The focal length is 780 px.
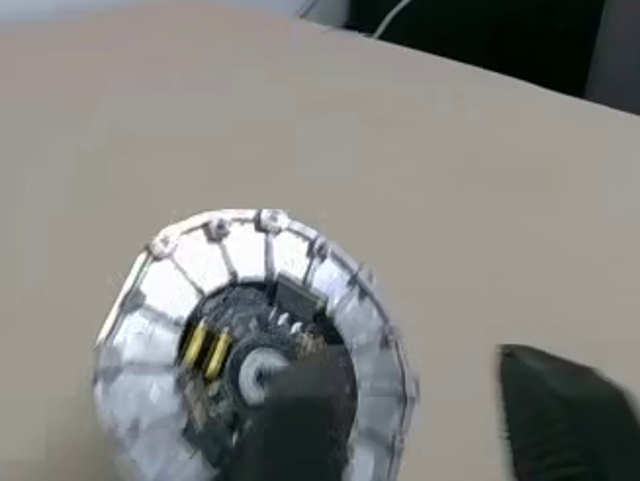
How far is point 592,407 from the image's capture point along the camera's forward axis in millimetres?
76

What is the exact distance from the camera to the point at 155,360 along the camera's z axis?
17.9cm

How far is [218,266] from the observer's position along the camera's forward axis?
0.198 meters

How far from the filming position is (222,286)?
0.648 feet

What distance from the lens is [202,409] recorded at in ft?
0.598

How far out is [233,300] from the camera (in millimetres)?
198

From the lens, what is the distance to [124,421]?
0.168 metres

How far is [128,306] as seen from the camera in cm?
18.0
